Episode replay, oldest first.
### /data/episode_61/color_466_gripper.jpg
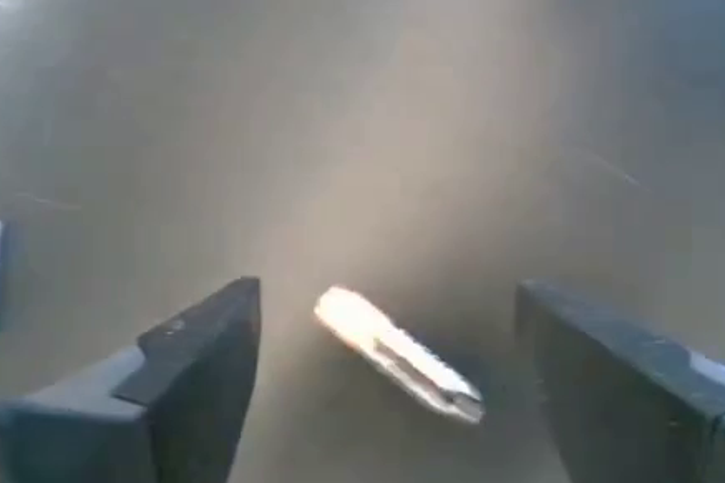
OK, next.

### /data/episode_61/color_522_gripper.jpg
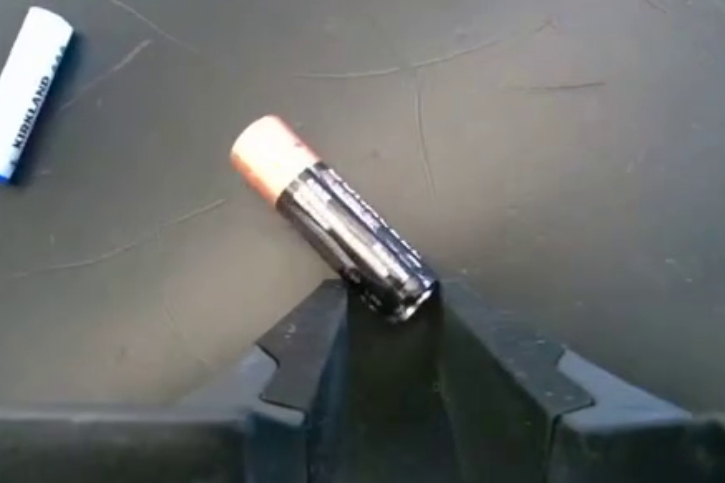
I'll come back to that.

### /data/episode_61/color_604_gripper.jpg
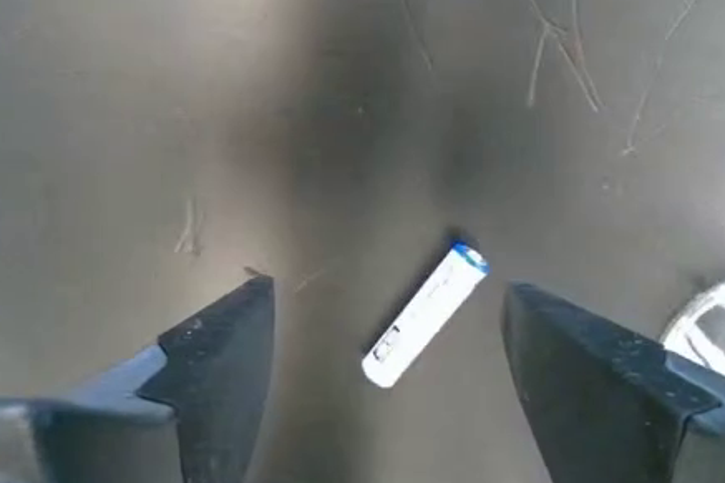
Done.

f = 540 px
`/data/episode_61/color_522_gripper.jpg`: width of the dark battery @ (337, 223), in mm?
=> approximately 14 millimetres
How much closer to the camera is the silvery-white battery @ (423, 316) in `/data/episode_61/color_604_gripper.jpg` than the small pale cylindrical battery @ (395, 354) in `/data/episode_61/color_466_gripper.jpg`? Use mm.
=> 25 millimetres
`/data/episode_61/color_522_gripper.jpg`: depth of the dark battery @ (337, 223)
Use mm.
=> approximately 104 millimetres
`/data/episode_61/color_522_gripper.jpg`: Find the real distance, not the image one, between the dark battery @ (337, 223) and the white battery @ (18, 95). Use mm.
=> approximately 80 millimetres
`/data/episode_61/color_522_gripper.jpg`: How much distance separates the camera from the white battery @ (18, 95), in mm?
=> approximately 122 millimetres
